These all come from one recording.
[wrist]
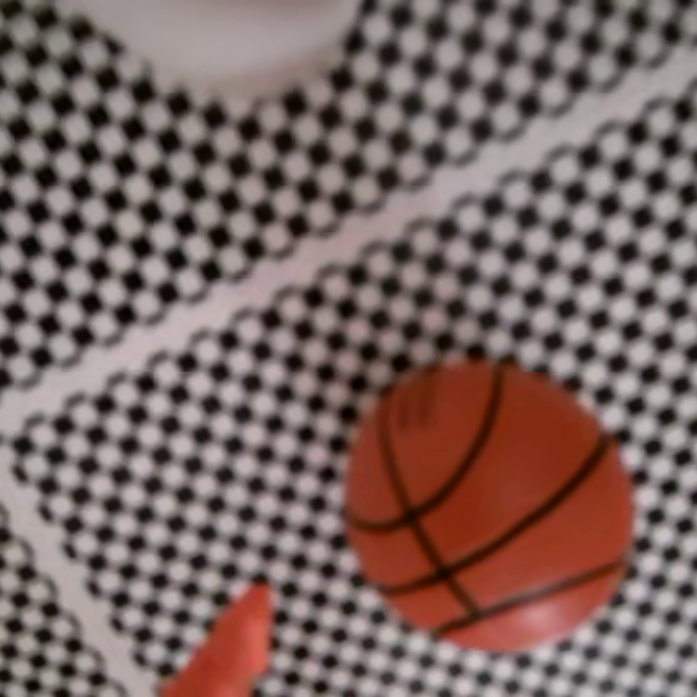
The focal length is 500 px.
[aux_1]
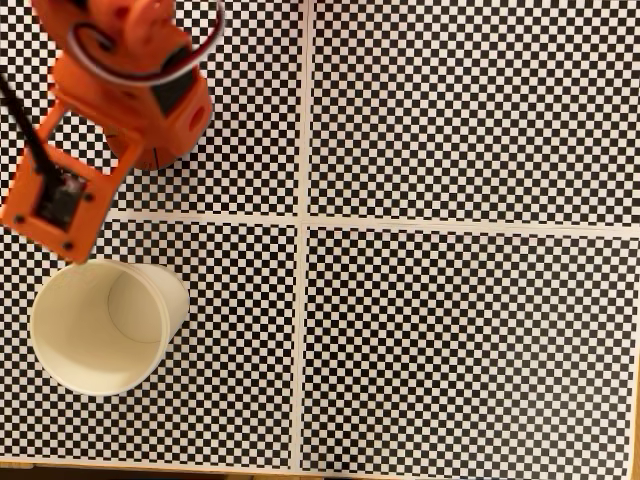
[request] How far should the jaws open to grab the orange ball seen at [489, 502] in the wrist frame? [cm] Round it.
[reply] 5
